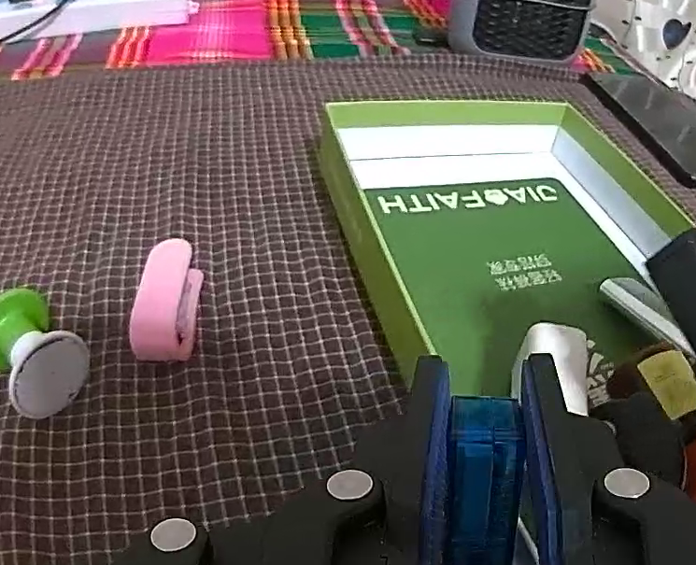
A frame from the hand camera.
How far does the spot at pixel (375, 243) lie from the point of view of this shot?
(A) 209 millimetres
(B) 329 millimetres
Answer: (A) 209 millimetres
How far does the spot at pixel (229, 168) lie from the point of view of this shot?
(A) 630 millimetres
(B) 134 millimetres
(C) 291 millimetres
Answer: (C) 291 millimetres
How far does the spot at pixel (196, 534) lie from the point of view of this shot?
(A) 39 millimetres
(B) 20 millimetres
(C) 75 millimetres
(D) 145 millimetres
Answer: (C) 75 millimetres
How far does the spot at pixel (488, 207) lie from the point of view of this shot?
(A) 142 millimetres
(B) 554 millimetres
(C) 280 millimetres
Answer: (C) 280 millimetres
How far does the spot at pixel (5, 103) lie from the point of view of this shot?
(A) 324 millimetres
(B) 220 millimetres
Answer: (A) 324 millimetres
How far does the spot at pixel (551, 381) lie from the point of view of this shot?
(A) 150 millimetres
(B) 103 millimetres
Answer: (B) 103 millimetres
